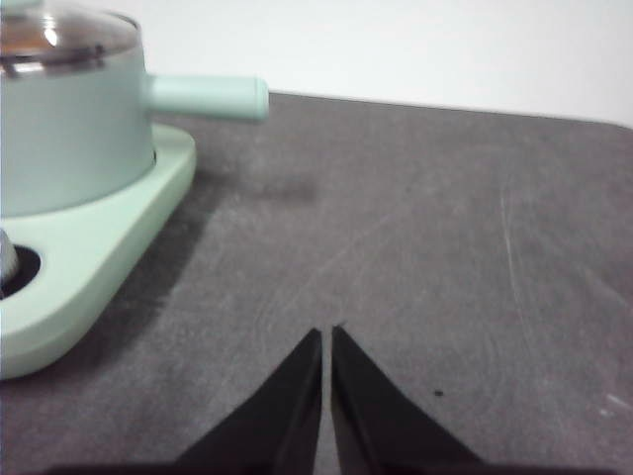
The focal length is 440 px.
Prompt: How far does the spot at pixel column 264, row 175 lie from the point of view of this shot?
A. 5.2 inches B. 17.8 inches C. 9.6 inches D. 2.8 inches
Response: B

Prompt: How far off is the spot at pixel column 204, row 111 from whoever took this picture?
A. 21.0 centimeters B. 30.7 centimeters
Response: B

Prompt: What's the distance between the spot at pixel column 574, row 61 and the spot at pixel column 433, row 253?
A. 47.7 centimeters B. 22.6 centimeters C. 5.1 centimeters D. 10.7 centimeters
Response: A

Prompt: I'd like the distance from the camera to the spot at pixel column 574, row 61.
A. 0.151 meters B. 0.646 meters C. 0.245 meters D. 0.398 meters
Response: B

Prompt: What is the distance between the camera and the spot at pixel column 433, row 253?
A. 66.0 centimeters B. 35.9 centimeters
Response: B

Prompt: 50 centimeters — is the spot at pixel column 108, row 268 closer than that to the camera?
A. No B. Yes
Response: B

